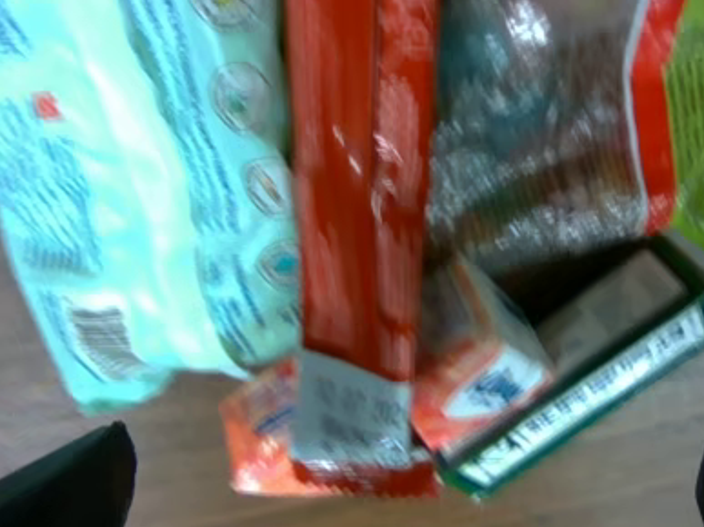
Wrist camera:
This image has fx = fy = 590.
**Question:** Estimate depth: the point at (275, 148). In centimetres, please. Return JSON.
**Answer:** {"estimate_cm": 12.0}

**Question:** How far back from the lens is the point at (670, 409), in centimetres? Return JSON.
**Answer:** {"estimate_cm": 21.0}

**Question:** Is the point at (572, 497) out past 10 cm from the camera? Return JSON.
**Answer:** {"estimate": true}

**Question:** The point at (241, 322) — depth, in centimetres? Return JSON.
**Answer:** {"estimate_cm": 13.9}

